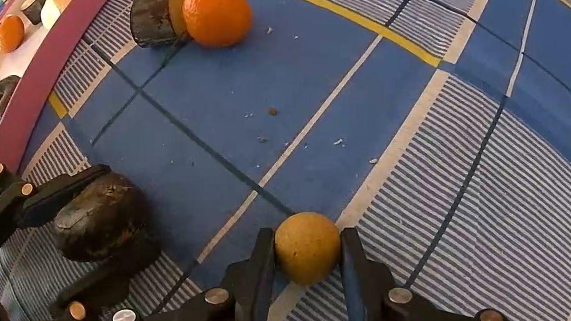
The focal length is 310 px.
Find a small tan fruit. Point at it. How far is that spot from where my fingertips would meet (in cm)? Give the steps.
Where the fingertips would meet: pixel (309, 240), depth ≈ 12.9 cm
Small tan fruit: pixel (307, 246), depth ≈ 10.7 cm
Forward = object depth - fingertip depth = 10.7 - 12.9 = -2.2 cm
Right of the fingertips ≈ -0.1 cm
Down from the fingertips ≈ -0.4 cm
Total distance = √(forward² + right² + down²) = √((-2.2)² + (-0.1)² + (-0.4)²) = 2.2 cm
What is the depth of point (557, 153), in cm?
12.8
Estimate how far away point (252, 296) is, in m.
0.08
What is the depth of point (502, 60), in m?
0.15
